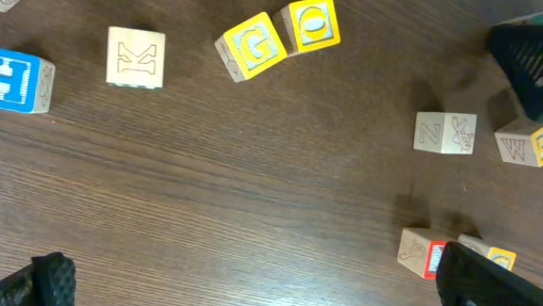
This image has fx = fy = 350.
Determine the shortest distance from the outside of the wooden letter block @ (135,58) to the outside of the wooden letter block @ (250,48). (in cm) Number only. 3.2
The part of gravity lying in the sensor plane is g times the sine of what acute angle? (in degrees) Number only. 21
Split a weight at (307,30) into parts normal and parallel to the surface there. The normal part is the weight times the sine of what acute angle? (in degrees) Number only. 89
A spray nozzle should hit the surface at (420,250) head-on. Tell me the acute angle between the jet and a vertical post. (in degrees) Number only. 90
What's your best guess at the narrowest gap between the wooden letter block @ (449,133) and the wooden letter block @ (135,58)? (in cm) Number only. 19.7
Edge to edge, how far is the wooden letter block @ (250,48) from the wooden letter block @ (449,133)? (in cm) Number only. 12.8
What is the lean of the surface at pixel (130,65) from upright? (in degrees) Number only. 90
